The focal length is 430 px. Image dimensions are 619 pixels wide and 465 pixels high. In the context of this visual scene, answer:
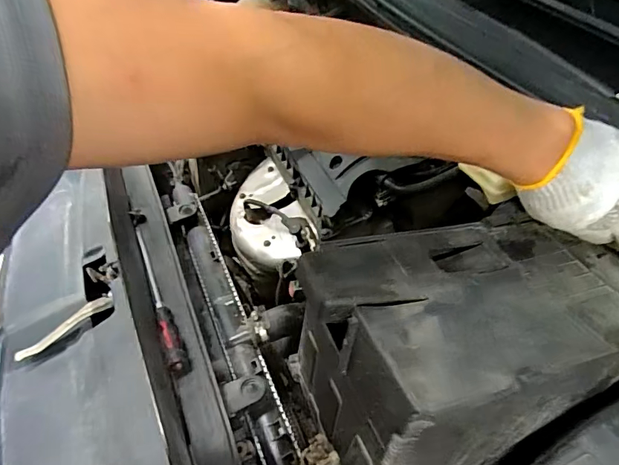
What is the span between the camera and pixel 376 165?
0.62 meters

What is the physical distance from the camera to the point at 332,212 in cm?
61.1

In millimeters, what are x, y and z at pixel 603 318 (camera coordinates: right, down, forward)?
(256, 75, 354)

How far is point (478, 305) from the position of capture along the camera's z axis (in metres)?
0.35

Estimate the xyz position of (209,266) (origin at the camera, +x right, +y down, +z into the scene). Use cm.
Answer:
(-15.1, 5.4, 66.9)

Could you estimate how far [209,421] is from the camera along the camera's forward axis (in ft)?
1.52

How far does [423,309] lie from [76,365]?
0.50 metres

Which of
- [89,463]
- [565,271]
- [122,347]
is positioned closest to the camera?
[565,271]

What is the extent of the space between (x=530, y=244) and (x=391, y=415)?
10.07 inches

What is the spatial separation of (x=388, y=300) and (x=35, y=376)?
21.21 inches

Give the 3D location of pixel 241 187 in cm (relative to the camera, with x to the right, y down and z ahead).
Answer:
(-13.3, -8.9, 88.4)

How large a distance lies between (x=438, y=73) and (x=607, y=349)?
9.93 inches

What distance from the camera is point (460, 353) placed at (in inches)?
11.92

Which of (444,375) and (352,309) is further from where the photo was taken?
(352,309)

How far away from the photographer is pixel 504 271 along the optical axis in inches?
15.67

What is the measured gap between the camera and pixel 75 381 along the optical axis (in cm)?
58.6

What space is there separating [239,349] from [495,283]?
0.33 metres

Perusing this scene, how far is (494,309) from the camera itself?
349mm

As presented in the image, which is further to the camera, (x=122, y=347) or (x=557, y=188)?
(x=122, y=347)

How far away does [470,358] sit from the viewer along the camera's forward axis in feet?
0.98

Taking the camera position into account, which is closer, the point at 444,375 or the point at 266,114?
the point at 266,114

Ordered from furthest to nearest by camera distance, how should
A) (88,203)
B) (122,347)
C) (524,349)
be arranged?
(88,203), (122,347), (524,349)

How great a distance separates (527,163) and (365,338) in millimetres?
185
